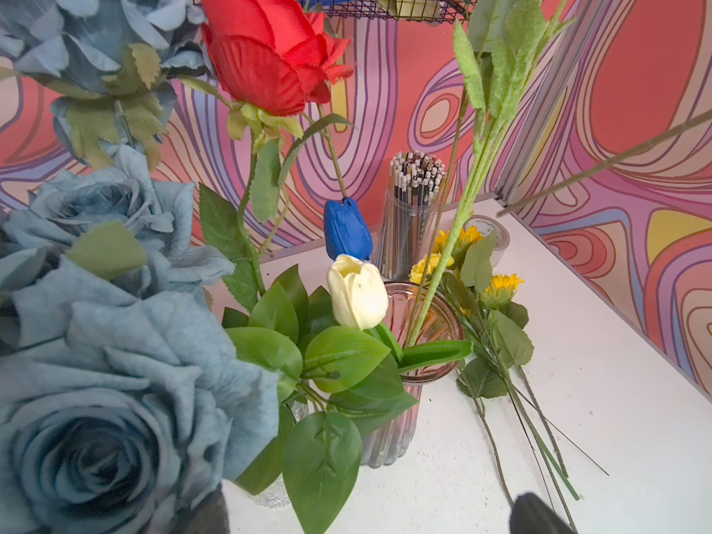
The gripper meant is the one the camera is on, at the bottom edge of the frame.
Shift the hand to face the blue-grey roses seen at (89, 455): how much over and up or down?
Options: 0.066 m to the left, 0.022 m up | 0.066 m to the left, 0.022 m down | 0.066 m to the right, 0.022 m down | 0.066 m to the right, 0.022 m up
0.066 m to the left, 0.022 m up
